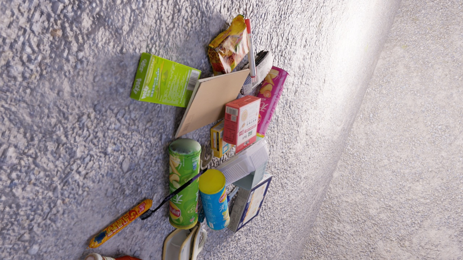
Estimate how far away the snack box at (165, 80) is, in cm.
64.4
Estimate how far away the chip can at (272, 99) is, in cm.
100.7
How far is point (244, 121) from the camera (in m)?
0.851
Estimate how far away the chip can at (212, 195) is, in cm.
88.6
